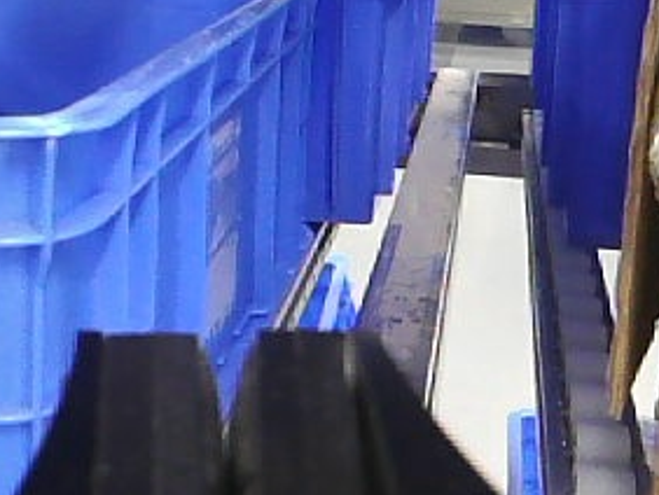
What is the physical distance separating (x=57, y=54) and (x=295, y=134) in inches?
6.63

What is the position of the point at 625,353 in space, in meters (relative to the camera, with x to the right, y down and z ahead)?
(0.106, 0.037, 0.440)

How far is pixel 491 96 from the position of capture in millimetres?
1089

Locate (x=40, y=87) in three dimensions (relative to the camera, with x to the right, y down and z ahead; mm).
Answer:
(-172, -95, 675)

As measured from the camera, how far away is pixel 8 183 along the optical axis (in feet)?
0.89

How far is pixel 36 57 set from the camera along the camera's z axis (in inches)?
26.38

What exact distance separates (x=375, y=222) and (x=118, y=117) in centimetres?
47.5

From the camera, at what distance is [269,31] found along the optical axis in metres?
0.49

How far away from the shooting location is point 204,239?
40.7 cm

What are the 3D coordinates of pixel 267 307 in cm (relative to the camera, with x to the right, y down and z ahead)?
(-3.1, 3.0, 58.8)

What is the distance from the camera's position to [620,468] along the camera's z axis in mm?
492

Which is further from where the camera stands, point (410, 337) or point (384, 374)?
point (410, 337)

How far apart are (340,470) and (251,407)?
0.01m

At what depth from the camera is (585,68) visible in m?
0.66

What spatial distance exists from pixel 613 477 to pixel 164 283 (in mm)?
209

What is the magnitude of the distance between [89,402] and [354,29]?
1.868 feet

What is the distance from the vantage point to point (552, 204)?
717mm

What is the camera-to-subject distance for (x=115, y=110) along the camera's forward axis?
0.930 feet

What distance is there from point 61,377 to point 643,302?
21.3 cm
